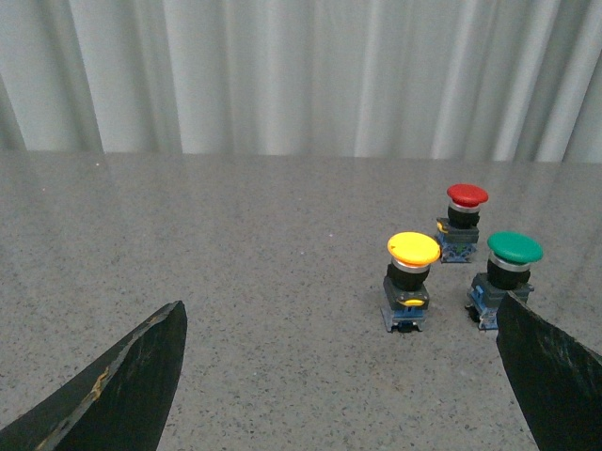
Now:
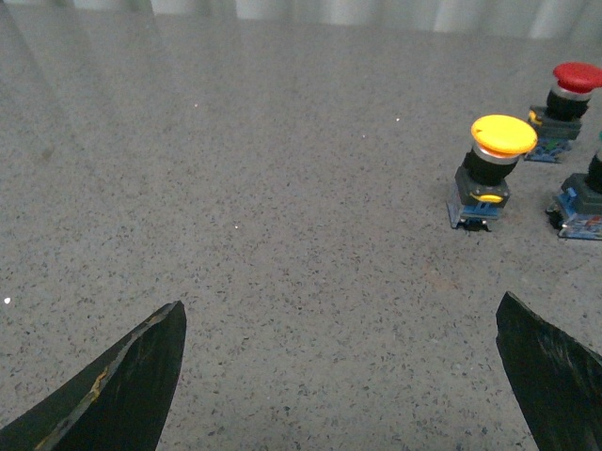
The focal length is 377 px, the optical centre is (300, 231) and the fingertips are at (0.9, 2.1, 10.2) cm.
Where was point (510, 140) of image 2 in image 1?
[419, 253]
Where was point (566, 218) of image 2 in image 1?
[480, 312]
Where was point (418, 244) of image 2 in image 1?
[359, 351]
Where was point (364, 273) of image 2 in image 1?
[312, 387]
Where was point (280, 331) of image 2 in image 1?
out of view
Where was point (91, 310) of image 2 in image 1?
out of view
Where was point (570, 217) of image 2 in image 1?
[483, 311]
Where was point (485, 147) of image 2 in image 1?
[401, 260]
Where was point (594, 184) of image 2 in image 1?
[495, 281]
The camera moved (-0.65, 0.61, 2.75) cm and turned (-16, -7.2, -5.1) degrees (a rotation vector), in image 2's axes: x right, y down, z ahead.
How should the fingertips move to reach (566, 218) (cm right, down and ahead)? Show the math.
Match in image 1: (480, 312)
Lens distortion: small
With the camera's turn undone = (480, 312) rotated by (16, 7.2, 5.1) degrees = (533, 226)
Parallax in x = 533 − 566 = -33 px
Pixels from centre = 533 − 300 = 233 px
Depth = (focal length × move right − pixels from centre × move ahead) / parallax = (377 × (-0.65) − 233 × 2.75) / (-33) = (-245.05 − 640.75) / (-33) = -885.8 / (-33) = 26.8 cm
Right of the camera ≈ 19.2 cm
Down from the camera ≈ -0.9 cm
Offset = (right, down, depth) − fingertips = (19.2, -0.9, 26.8) − (0.9, 2.1, 10.2) = (18.3, -3.0, 16.6) cm
Is that point where the fingertips would close? no
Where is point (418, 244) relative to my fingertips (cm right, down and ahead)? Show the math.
Match in image 1: (359, 351)
Lens distortion: small
With the camera's turn undone = (359, 351) rotated by (16, 7.2, 5.1) degrees = (399, 250)
Parallax in x = 399 − 418 = -19 px
Pixels from centre = 399 − 300 = 99 px
Depth = (focal length × move right − pixels from centre × move ahead) / parallax = (377 × (-0.65) − 99 × 2.75) / (-19) = (-245.05 − 272.25) / (-19) = -517.3 / (-19) = 27.2 cm
Right of the camera = (x − centre x) × depth / focal length = (418 − 300) × 27.2 / 377 = 8.5 cm
Down from the camera = (y − centre y) × depth / focal length = (244 − 231) × 27.2 / 377 = 0.9 cm
Offset = (right, down, depth) − fingertips = (8.5, 0.9, 27.2) − (0.9, 2.1, 10.2) = (7.6, -1.2, 17.0) cm
Is that point where the fingertips would close? no
